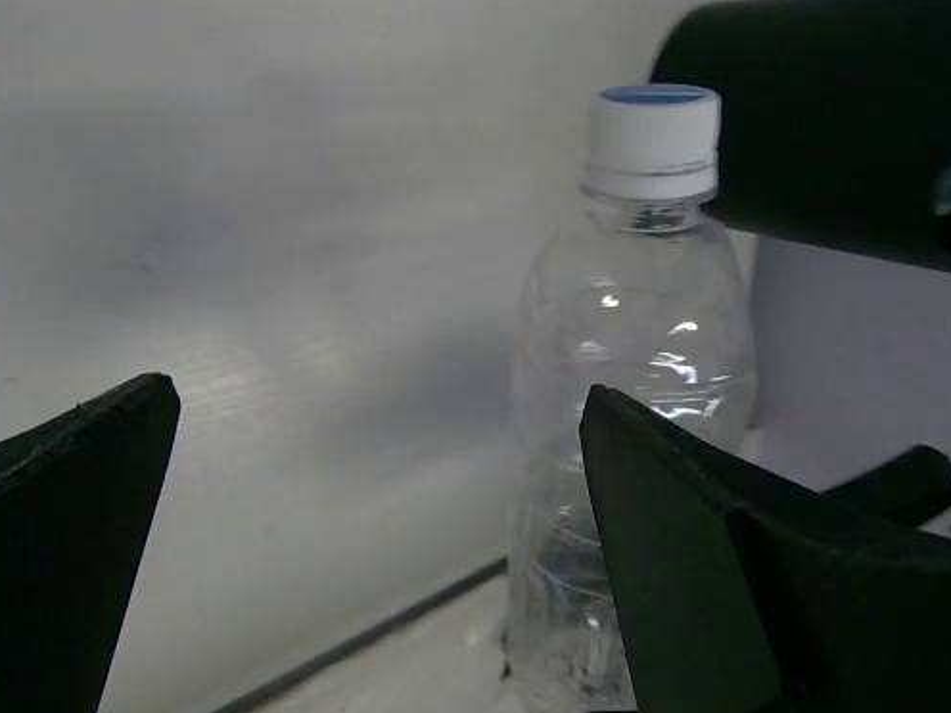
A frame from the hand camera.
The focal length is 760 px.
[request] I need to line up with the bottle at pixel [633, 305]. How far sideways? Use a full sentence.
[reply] The lateral move that lines the hand up with the bottle at pixel [633, 305] is 6.7cm right.
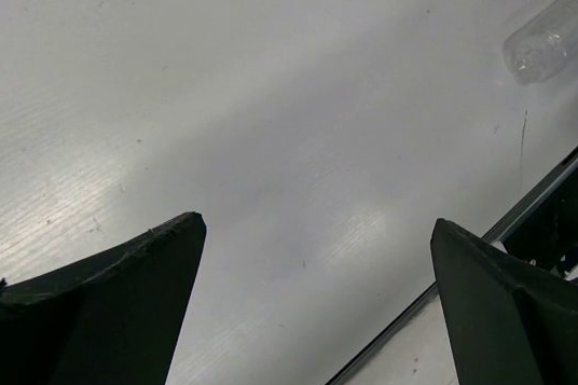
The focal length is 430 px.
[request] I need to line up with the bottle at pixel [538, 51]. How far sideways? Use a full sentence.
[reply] The lateral move that lines the hand up with the bottle at pixel [538, 51] is 23.8cm right.
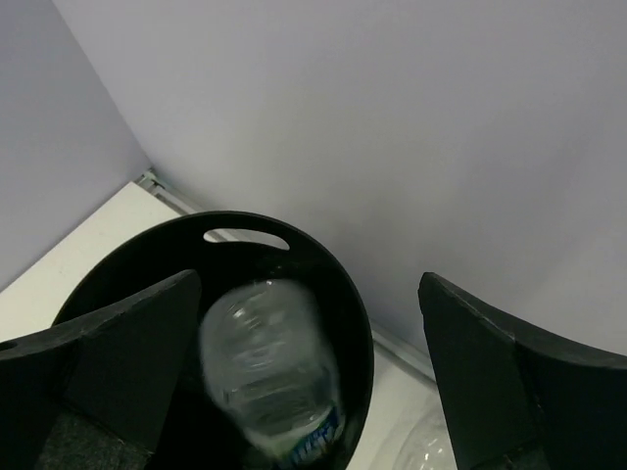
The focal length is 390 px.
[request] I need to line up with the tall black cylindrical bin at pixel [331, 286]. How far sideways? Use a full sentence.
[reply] The lateral move that lines the hand up with the tall black cylindrical bin at pixel [331, 286] is 1.2cm right.
